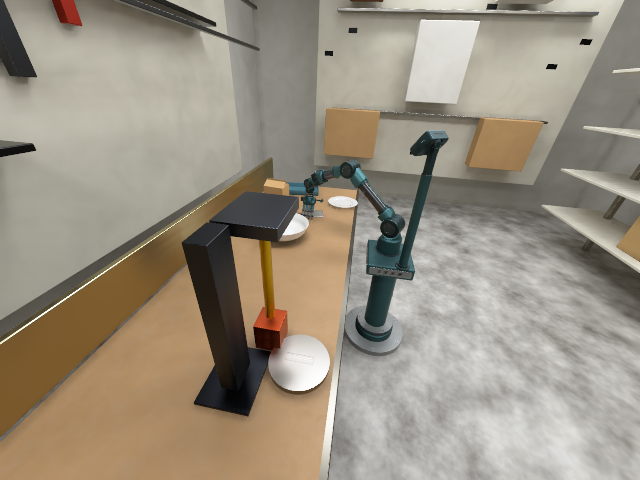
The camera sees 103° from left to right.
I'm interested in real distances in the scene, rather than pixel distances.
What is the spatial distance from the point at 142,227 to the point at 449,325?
2.56 metres

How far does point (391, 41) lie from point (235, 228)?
12.603 feet

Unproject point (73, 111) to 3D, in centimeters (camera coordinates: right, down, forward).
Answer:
(-124.3, -64.8, 127.7)

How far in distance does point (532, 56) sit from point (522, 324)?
3245mm

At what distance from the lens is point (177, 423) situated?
0.75m

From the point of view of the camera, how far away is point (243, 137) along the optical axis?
4.01 meters

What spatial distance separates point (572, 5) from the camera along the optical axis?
2.86 meters

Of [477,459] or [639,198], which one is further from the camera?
[639,198]

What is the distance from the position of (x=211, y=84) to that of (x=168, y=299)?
6.928 feet

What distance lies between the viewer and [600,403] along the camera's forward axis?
1693 millimetres

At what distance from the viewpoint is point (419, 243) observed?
3389mm

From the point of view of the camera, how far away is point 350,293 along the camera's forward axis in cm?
249.4

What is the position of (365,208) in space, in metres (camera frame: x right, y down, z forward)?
(0.774, -0.536, 4.311)

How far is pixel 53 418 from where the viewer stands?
0.74 metres

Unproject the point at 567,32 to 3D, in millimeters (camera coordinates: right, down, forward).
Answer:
(2902, -2433, 2972)

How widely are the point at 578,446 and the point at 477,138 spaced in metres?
3.31

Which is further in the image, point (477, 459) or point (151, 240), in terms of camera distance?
point (477, 459)

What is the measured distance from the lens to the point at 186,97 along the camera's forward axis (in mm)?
2054

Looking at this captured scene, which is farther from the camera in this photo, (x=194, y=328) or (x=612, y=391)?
(x=612, y=391)

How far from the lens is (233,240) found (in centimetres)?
163.4

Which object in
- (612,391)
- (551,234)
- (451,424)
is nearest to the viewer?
(451,424)

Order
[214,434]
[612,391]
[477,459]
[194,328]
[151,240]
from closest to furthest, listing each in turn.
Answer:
[214,434] → [194,328] → [151,240] → [477,459] → [612,391]

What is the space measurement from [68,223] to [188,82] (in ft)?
4.66
